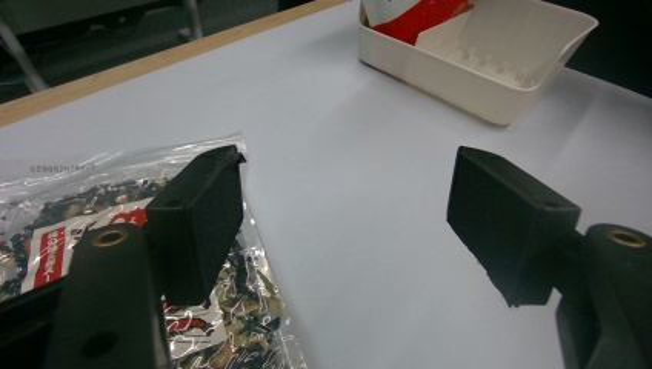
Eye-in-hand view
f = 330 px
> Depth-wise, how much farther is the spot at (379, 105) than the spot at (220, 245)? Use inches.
11.6 inches, approximately.
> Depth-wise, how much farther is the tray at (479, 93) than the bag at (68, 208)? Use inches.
4.5 inches, approximately.
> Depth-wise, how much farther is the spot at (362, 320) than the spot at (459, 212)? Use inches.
4.5 inches, approximately.
